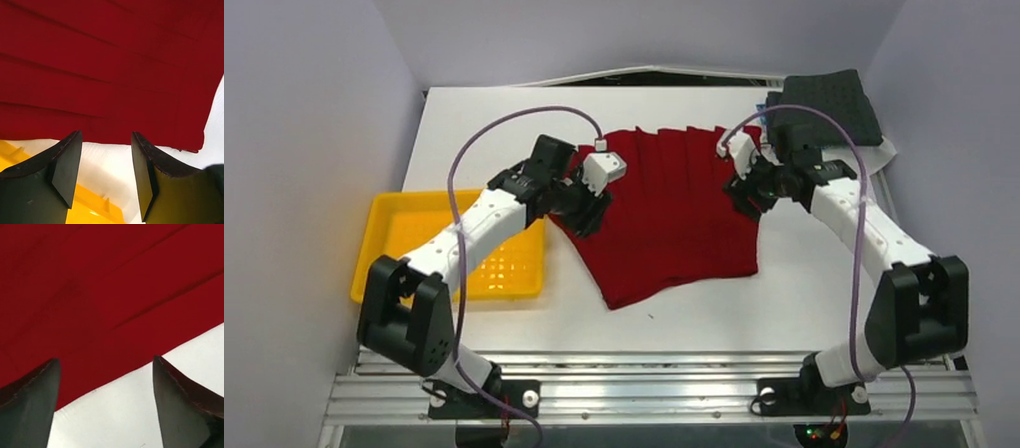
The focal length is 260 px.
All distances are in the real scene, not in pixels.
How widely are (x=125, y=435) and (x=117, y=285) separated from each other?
17.0cm

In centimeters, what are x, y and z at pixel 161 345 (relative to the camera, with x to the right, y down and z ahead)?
(5.4, 1.1, 28.2)

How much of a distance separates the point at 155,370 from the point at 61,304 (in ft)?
0.477

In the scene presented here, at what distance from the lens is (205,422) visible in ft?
0.201

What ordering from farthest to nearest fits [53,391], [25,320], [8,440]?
[25,320] → [53,391] → [8,440]

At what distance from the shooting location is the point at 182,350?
0.946 ft

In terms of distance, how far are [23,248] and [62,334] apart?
89 millimetres

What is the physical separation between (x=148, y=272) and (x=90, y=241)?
6.5 cm

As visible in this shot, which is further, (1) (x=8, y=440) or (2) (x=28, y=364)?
(2) (x=28, y=364)

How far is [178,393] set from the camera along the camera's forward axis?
0.091m

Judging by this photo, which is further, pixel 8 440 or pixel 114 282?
pixel 114 282

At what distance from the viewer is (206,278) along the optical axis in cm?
27.5

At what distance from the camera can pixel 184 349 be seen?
0.289 m

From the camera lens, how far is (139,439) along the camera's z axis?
301mm

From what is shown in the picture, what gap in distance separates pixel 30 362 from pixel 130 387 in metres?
0.110

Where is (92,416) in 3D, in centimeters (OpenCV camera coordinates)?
(-2.2, 8.9, 28.6)

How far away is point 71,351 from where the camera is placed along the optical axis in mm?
266

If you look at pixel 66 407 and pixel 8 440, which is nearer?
pixel 8 440

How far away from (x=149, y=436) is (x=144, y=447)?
0.047 ft

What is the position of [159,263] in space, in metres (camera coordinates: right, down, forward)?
(0.048, -0.074, 0.260)

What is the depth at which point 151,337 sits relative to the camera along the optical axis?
277 millimetres

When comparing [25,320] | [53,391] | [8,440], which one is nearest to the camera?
[8,440]

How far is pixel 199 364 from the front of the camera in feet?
0.969
